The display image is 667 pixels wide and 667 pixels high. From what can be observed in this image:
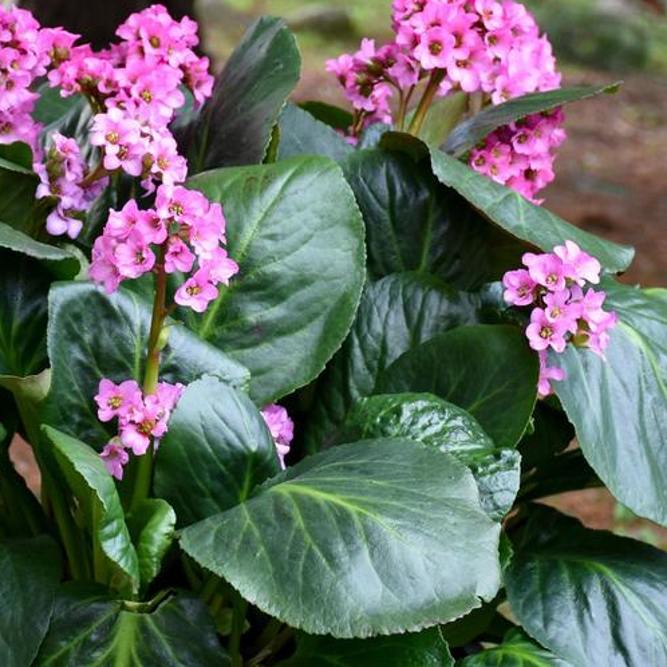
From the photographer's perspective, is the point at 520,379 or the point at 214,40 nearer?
the point at 520,379

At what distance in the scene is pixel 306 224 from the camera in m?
1.33

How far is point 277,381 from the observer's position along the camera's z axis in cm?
131

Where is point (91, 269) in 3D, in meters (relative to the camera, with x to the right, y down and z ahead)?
(-0.22, -0.06, 1.15)

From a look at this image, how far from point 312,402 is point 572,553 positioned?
1.06 ft

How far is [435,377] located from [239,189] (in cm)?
28

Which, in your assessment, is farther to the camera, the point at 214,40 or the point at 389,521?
the point at 214,40

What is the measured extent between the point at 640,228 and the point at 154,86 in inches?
132

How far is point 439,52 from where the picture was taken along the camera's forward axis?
1401 mm

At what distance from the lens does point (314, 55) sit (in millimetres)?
6421

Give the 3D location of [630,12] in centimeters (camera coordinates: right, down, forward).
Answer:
(175, -189, 756)

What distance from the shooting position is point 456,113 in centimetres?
158

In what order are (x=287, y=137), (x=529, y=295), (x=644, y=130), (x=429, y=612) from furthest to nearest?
1. (x=644, y=130)
2. (x=287, y=137)
3. (x=529, y=295)
4. (x=429, y=612)

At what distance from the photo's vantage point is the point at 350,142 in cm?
159

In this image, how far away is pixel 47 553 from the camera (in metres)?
1.23

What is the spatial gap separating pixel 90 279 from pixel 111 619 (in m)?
0.32

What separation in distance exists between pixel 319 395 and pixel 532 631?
0.34m

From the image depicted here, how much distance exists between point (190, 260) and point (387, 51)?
490 mm

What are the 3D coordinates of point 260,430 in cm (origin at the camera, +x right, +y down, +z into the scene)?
(-7, 9, 121)

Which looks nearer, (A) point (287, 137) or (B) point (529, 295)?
(B) point (529, 295)

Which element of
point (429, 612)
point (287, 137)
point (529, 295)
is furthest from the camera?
point (287, 137)

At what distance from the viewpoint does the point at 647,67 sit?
7.29 meters

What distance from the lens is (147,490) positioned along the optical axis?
1256 millimetres
